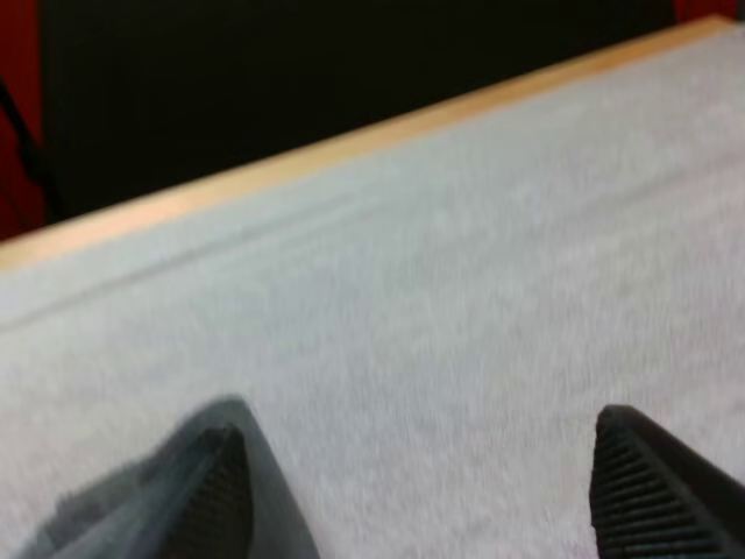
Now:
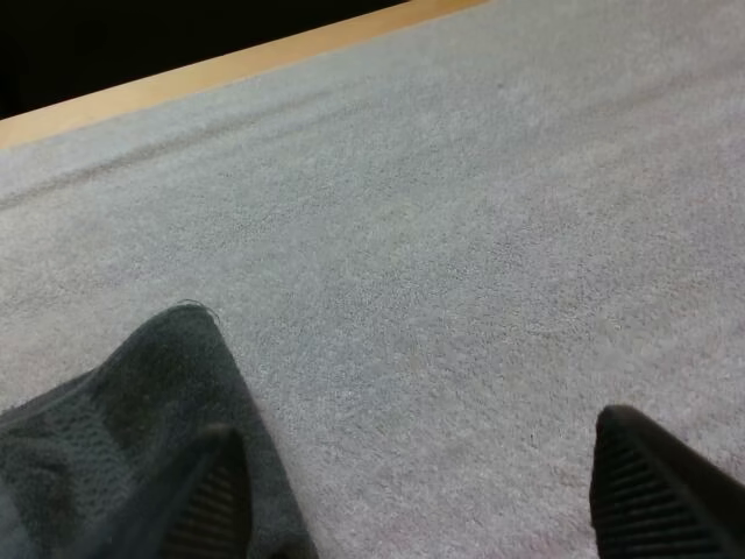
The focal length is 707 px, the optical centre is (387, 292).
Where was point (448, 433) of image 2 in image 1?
[468, 512]
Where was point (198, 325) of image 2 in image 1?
[236, 413]
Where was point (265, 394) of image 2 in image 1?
[298, 477]
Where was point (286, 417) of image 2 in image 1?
[317, 499]
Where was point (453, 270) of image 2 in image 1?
[468, 358]
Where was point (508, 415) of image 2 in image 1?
[523, 494]
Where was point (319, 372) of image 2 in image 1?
[347, 456]
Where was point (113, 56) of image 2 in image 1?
[152, 165]
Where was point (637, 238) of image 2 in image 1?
[638, 324]
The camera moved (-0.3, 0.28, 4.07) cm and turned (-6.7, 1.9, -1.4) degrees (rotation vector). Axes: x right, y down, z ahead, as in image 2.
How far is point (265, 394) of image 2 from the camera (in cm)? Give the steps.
Match in image 1: (298, 477)
Lens distortion: small
Without the rotation = (298, 477) rotated by (6.7, -1.9, 1.4) degrees = (273, 389)
Parallax in x = 273 - 265 = 8 px, too small to triangulate
Depth by eye ≈ 39.5 cm
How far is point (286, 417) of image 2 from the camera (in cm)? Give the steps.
Match in image 1: (317, 499)
Lens distortion: small
Without the rotation = (317, 499) rotated by (6.7, -1.9, 1.4) degrees = (291, 410)
Parallax in y = 410 - 417 = -7 px, too small to triangulate
Depth by eye ≈ 38.3 cm
